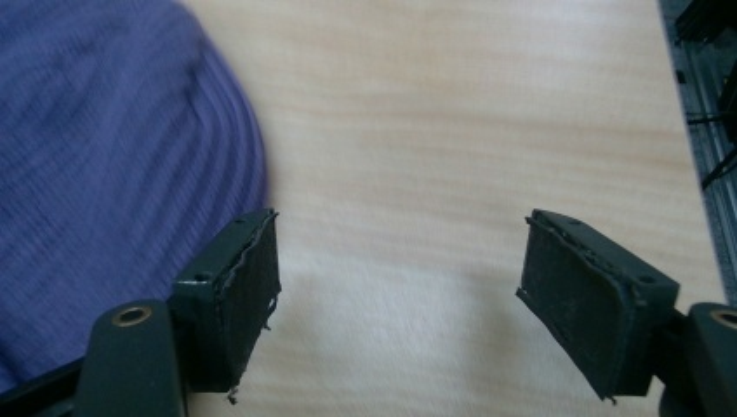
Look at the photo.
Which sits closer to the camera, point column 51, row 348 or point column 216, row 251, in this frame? point column 216, row 251
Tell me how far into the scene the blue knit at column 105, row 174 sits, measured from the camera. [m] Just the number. 0.138
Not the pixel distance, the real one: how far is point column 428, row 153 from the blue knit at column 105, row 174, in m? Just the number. 0.121
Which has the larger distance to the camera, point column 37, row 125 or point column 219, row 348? point column 37, row 125
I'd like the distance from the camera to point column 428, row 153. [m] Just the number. 0.145
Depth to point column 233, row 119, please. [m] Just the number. 0.147
